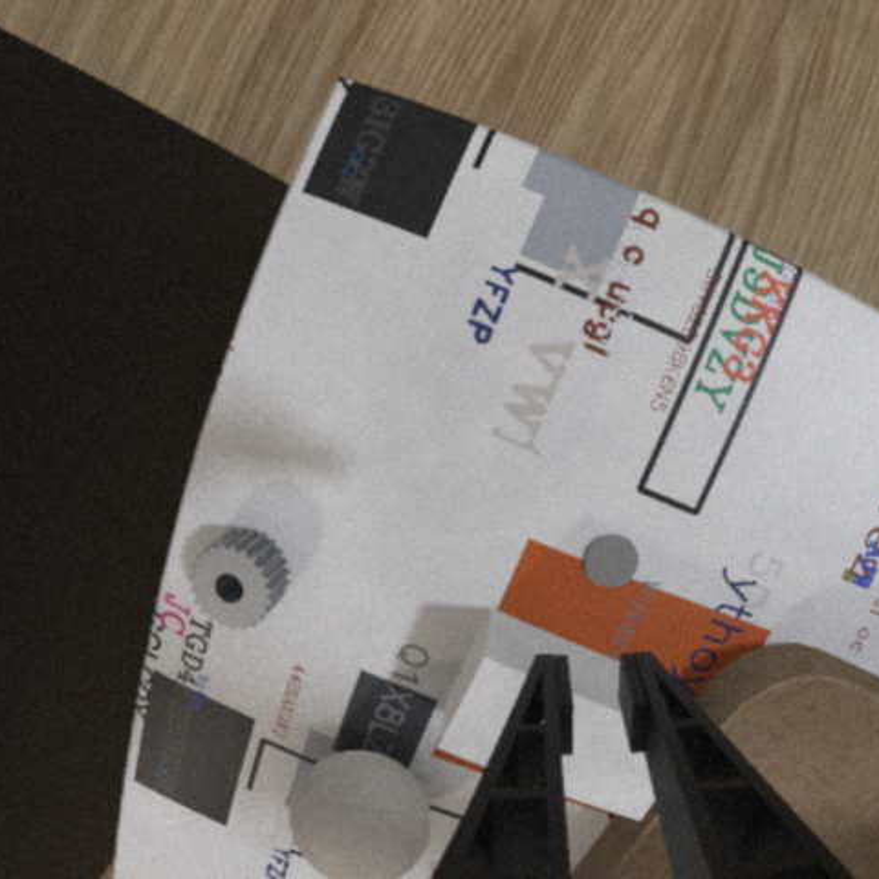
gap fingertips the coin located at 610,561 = 0.144 meters
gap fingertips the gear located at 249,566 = 0.165 meters
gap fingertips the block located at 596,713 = 0.121 meters
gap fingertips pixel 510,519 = 0.144 meters
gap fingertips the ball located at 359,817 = 0.162 meters
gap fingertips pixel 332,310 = 0.177 meters
